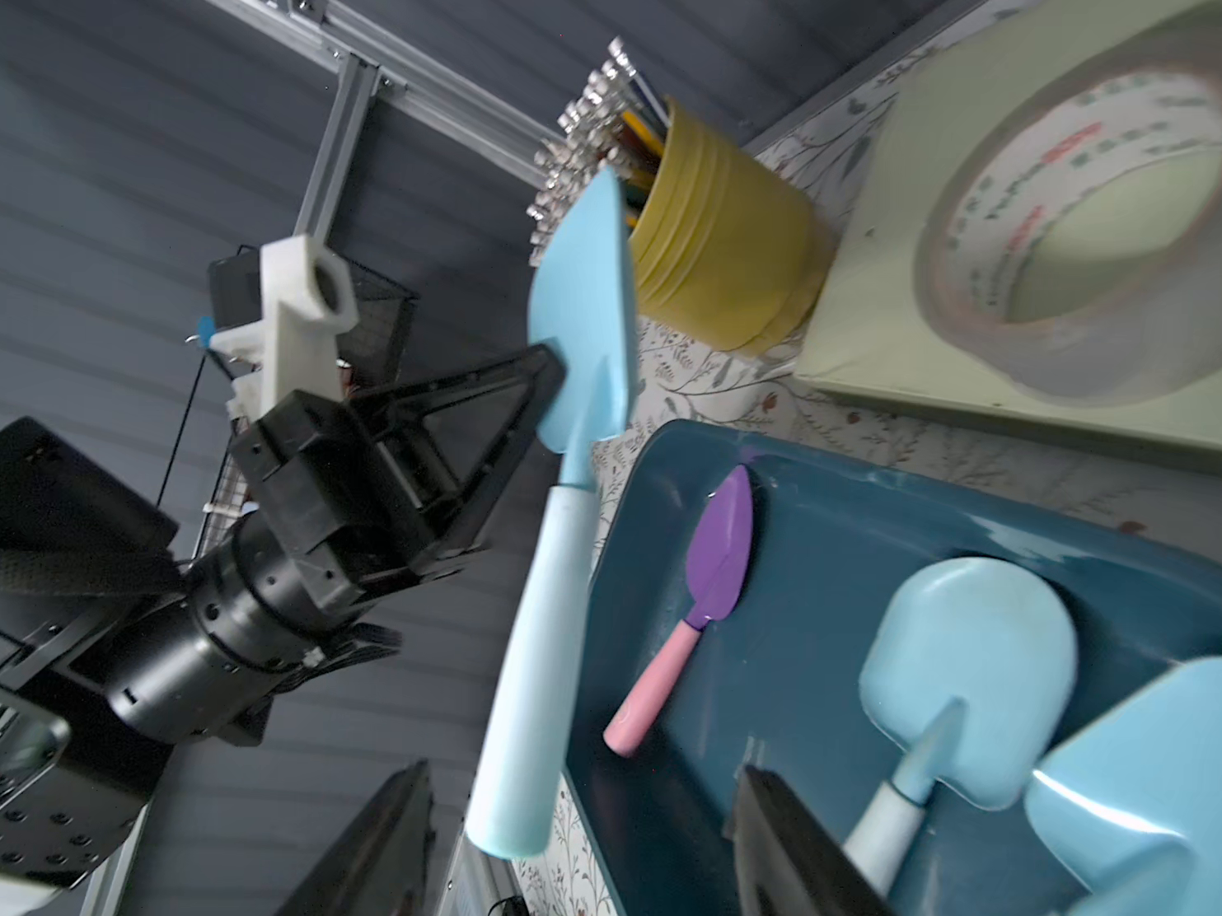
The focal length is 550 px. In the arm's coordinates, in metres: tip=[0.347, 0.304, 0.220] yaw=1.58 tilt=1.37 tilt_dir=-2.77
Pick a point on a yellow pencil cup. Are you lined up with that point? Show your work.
Yellow pencil cup: pixel (731, 241)
Going straight down, the gripper lands at: (1144, 885)
Error right in the image ~ -0.010 m
Error up in the image ~ 0.286 m
Image right, in the arm's axes = (cos(yaw), sin(yaw)) = (cos(1.58), sin(1.58)) = (-0.009, 1.000)
Image up, in the arm's axes = (-sin(yaw), cos(yaw)) = (-1.000, -0.009)
Move = error right * image right + error up * image up = -0.010 * (-0.009, 1.000) + 0.286 * (-1.000, -0.009) = (-0.286, -0.013) m
New position = tip + move = (0.347, 0.304) + (-0.286, -0.013) = (0.061, 0.291) m
Distance to move = sqrt((-0.286)**2 + (-0.013)**2) = 0.286 m
Lined up (within 0.02 m)? 0.286 >= 0.02, so no
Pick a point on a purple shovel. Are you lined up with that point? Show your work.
Purple shovel: pixel (720, 544)
Going straight down, the gripper lands at: (1144, 885)
Error right in the image ~ -0.145 m
Error up in the image ~ 0.198 m
Image right, in the arm's axes = (cos(yaw), sin(yaw)) = (cos(1.58), sin(1.58)) = (-0.009, 1.000)
Image up, in the arm's axes = (-sin(yaw), cos(yaw)) = (-1.000, -0.009)
Move = error right * image right + error up * image up = -0.145 * (-0.009, 1.000) + 0.198 * (-1.000, -0.009) = (-0.197, -0.147) m
New position = tip + move = (0.347, 0.304) + (-0.197, -0.147) = (0.150, 0.157) m
Distance to move = sqrt((-0.197)**2 + (-0.147)**2) = 0.246 m
Lined up (within 0.02 m)? 0.246 >= 0.02, so no
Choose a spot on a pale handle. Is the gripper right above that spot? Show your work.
Pale handle: pixel (632, 722)
Going straight down, the gripper lands at: (1144, 885)
Error right in the image ~ -0.246 m
Error up in the image ~ 0.109 m
Image right, in the arm's axes = (cos(yaw), sin(yaw)) = (cos(1.58), sin(1.58)) = (-0.009, 1.000)
Image up, in the arm's axes = (-sin(yaw), cos(yaw)) = (-1.000, -0.009)
Move = error right * image right + error up * image up = -0.246 * (-0.009, 1.000) + 0.109 * (-1.000, -0.009) = (-0.107, -0.247) m
New position = tip + move = (0.347, 0.304) + (-0.107, -0.247) = (0.240, 0.057) m
Distance to move = sqrt((-0.107)**2 + (-0.247)**2) = 0.269 m
Lined up (within 0.02 m)? 0.269 >= 0.02, so no
